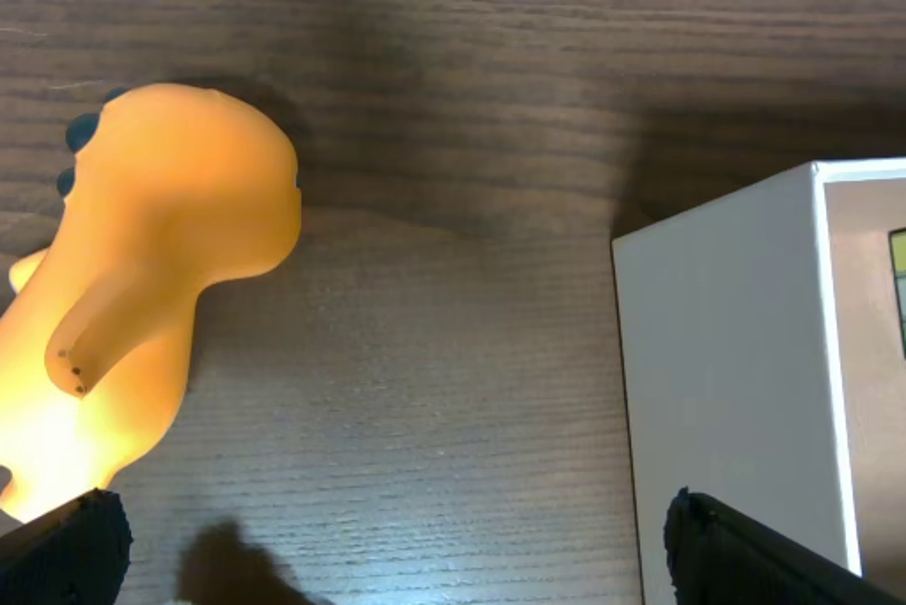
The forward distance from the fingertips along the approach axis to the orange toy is 49 mm.
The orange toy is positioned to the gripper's left.
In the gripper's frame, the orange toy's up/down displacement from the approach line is 10 mm up.
